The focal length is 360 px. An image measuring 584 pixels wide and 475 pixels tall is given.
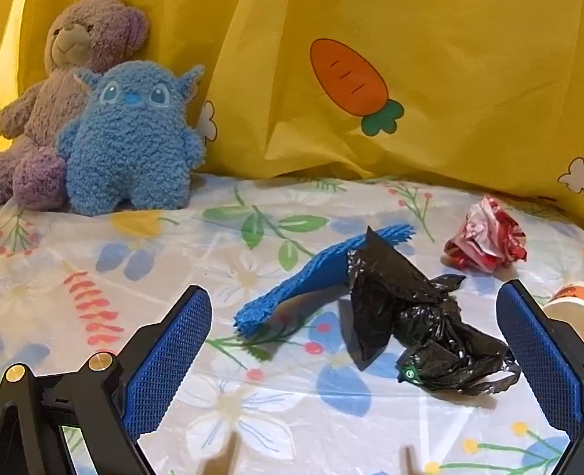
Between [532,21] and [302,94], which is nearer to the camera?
[532,21]

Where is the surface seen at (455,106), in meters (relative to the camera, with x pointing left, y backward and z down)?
(-0.212, -0.404, -0.170)

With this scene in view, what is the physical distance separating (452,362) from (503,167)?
1.065ft

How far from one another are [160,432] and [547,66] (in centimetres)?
51.7

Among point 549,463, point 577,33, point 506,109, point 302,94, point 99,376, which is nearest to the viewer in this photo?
point 99,376

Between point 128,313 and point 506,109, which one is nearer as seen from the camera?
point 128,313

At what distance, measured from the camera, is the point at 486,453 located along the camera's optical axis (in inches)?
7.06

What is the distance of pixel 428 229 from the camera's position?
1.406ft

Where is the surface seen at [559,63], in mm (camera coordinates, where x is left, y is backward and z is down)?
(-309, -288, -199)

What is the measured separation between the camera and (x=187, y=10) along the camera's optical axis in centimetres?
39.9

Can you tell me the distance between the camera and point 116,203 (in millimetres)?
407

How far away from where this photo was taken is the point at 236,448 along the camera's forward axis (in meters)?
0.19

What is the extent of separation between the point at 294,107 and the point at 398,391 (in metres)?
0.37

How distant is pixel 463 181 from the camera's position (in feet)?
1.53

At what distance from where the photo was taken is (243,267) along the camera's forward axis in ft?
1.16

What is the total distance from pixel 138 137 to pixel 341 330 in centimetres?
30.8

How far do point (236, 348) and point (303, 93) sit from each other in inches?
13.56

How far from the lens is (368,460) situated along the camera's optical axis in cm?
18.8

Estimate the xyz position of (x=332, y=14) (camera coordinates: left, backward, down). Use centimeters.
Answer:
(-4.5, -40.5, -29.8)

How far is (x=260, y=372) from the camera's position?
24.7 centimetres

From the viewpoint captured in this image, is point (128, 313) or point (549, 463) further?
point (128, 313)

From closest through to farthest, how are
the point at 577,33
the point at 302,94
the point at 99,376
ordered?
the point at 99,376 → the point at 577,33 → the point at 302,94

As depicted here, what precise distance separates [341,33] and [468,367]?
1.408 ft
